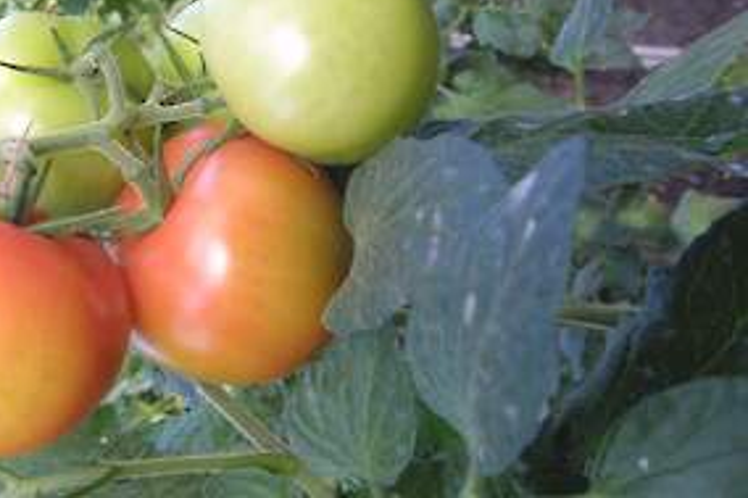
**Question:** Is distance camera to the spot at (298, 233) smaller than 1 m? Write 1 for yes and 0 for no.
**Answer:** 1

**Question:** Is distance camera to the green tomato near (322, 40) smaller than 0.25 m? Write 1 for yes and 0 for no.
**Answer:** 0

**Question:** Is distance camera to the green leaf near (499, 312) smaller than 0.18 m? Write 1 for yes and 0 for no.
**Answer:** 0

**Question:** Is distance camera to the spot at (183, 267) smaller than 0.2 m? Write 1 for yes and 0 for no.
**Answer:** 0

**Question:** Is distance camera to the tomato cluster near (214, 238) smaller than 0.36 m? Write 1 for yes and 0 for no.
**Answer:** 0

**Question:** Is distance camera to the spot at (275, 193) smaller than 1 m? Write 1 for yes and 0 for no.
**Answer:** 1

